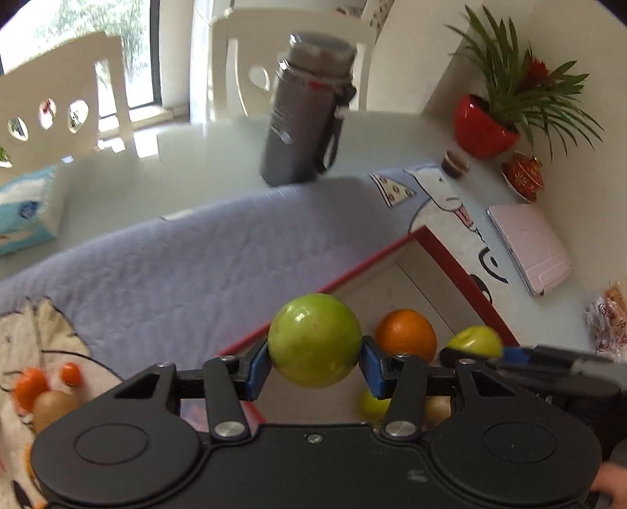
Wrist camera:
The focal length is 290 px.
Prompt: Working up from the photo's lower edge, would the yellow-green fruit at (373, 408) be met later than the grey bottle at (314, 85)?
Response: No

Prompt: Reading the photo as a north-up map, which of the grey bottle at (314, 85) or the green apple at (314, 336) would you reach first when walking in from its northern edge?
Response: The grey bottle

